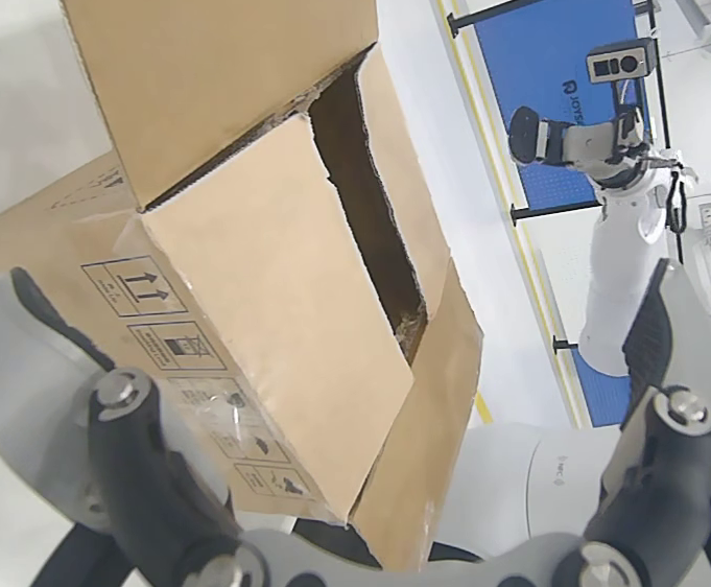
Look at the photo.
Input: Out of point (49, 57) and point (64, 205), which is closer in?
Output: point (64, 205)
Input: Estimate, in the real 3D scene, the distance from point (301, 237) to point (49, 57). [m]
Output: approx. 0.222 m
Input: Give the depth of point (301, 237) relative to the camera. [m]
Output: approx. 0.301 m
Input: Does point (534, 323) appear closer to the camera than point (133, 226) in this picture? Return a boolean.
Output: false
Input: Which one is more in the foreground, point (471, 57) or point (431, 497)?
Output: point (431, 497)
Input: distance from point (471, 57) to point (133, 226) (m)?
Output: approx. 3.246 m
